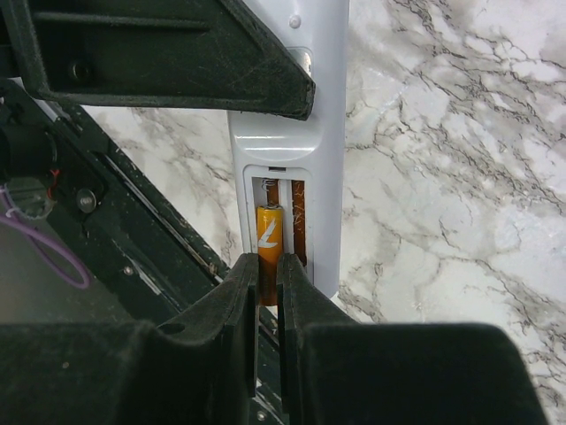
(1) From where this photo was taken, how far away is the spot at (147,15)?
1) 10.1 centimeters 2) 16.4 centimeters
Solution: 1
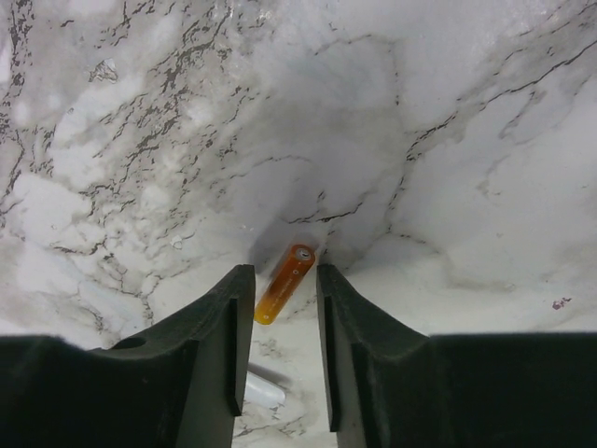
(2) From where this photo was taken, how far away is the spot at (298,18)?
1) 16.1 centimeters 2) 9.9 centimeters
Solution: 2
